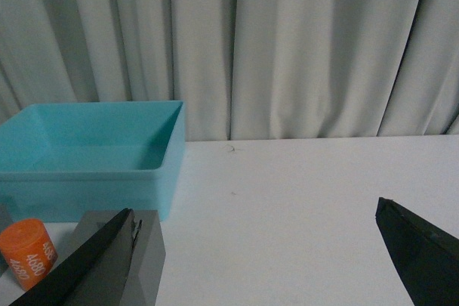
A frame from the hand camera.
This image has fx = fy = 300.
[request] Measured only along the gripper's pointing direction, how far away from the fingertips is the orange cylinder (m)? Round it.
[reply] 0.15
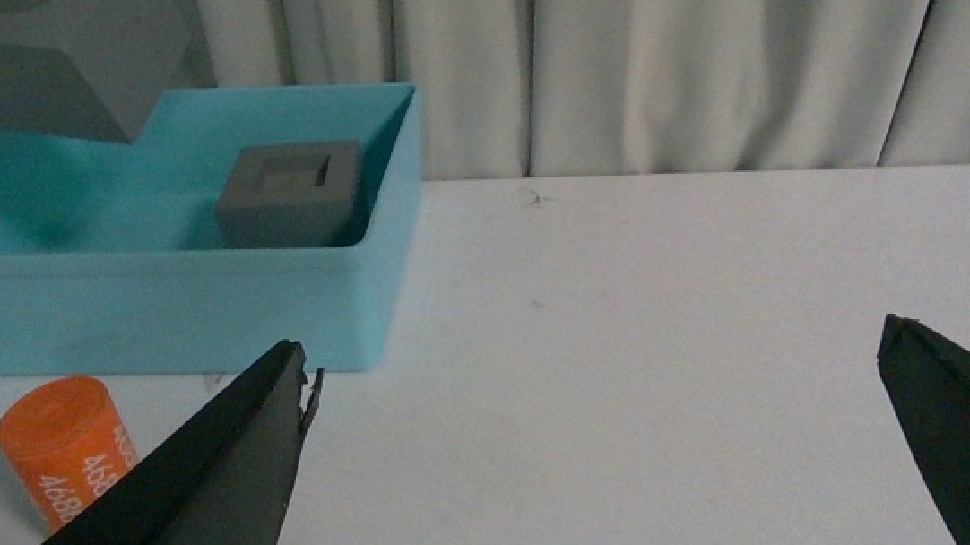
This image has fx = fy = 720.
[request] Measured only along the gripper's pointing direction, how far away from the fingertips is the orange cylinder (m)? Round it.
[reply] 0.15
